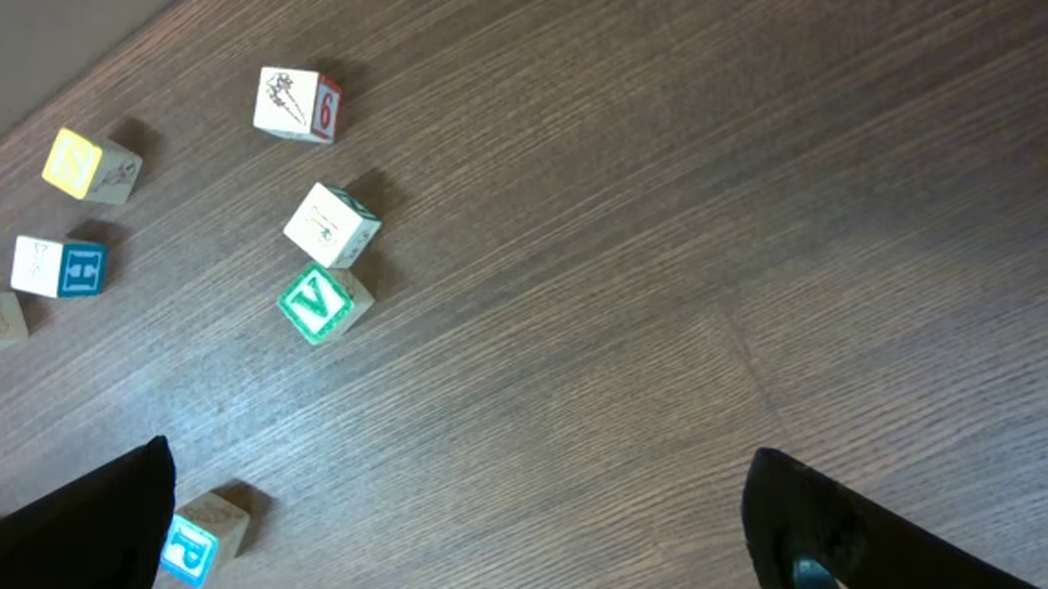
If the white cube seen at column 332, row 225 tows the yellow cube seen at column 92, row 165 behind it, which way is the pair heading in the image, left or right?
right
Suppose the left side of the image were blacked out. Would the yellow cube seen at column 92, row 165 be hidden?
yes
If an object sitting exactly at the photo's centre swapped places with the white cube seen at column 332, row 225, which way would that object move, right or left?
left
